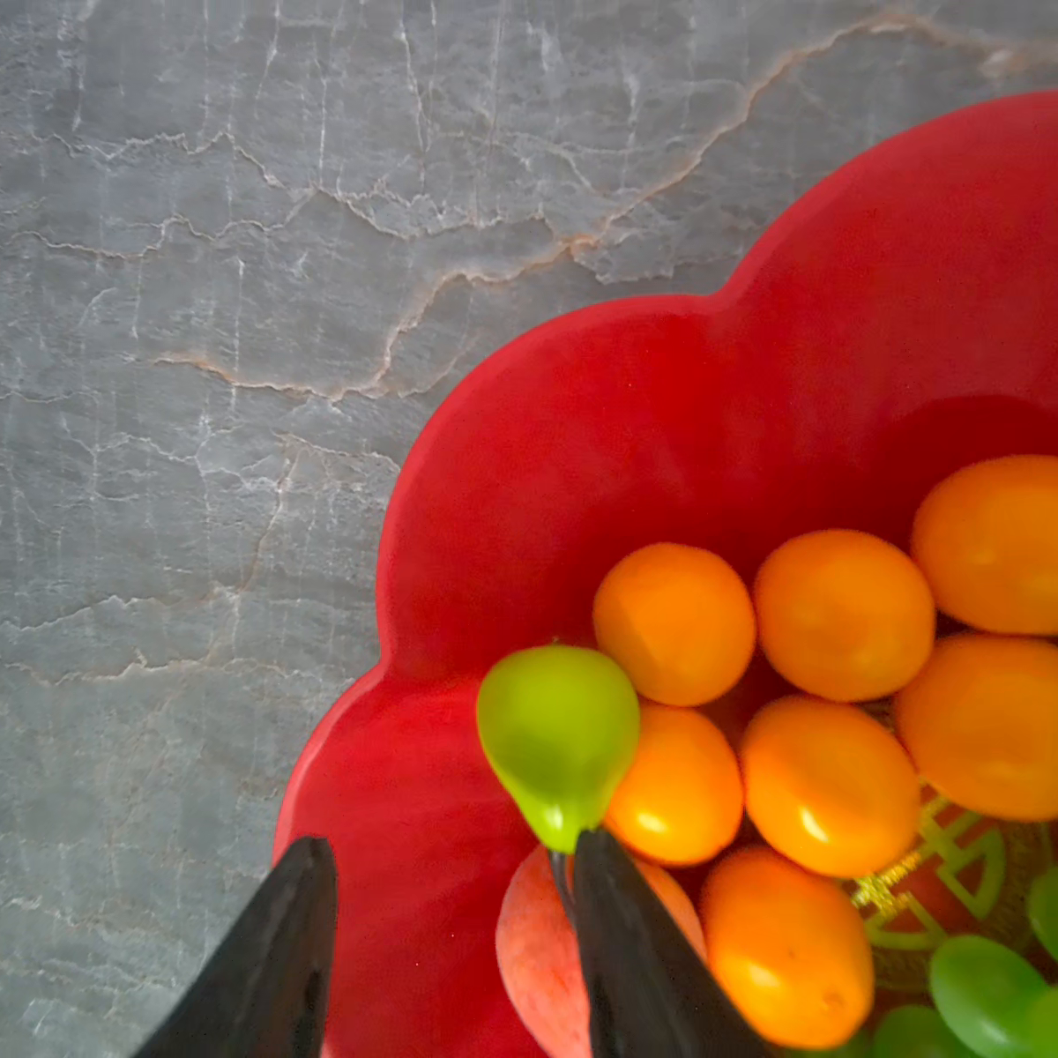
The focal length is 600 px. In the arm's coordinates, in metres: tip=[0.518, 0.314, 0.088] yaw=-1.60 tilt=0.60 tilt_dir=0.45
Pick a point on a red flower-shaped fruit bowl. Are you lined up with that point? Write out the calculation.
Red flower-shaped fruit bowl: pixel (904, 302)
Spot straight below the gripper: (499, 774)
Gap right in the picture: about 0.077 m
Gap up in the picture: about 0.088 m
Picture right, in the arm's axes = (cos(yaw), sin(yaw)) = (cos(-1.60), sin(-1.60)) = (-0.029, -1.000)
Picture up, in the arm's axes = (-sin(yaw), cos(yaw)) = (1.000, -0.029)
Move = gap right * picture right + gap up * picture up = 0.077 * (-0.029, -1.000) + 0.088 * (1.000, -0.029) = (0.086, -0.080) m
New position = tip + move = (0.518, 0.314) + (0.086, -0.080) = (0.604, 0.234) m
Distance to move = sqrt(0.086^2 + (-0.080)^2) = 0.117 m
Lined up (within 0.02 m)? 0.117 >= 0.02, so no
